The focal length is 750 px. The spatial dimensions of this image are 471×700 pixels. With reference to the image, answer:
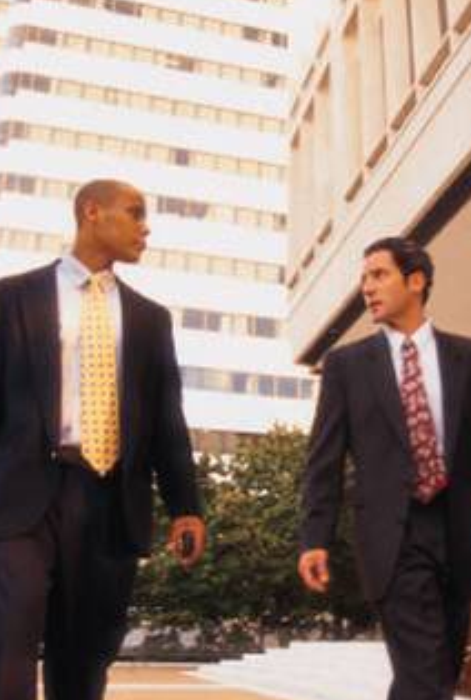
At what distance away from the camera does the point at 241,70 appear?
168 ft

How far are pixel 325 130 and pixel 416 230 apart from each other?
588 centimetres

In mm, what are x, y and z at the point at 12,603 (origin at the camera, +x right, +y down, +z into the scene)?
(-593, 677, 1962)

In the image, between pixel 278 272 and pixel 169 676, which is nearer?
pixel 169 676

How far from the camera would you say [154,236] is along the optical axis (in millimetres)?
44379

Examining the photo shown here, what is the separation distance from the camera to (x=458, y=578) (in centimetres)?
230

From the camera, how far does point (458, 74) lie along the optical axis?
27.4 feet

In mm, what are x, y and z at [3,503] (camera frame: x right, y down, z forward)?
(-645, 432, 2087)

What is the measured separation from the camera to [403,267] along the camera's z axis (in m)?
2.79

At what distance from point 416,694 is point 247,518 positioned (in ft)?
66.4

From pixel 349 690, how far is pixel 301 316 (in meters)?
6.85

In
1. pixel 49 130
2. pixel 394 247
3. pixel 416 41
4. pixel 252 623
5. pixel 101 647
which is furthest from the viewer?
pixel 49 130

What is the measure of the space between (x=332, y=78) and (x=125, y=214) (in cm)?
1213

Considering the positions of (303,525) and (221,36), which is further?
(221,36)

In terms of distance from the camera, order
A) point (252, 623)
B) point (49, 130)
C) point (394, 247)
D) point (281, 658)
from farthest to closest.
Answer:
point (49, 130), point (252, 623), point (281, 658), point (394, 247)

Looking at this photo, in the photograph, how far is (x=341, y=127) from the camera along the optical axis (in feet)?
42.8

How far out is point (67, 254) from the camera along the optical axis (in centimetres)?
261

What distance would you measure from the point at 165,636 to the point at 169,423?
67.7ft

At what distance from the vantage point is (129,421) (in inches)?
91.6

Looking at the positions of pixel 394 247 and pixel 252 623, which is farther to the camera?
pixel 252 623

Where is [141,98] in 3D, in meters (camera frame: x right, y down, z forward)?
(-5.66, -15.12, 47.83)

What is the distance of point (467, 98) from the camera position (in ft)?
26.6

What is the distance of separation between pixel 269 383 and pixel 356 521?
4069 cm
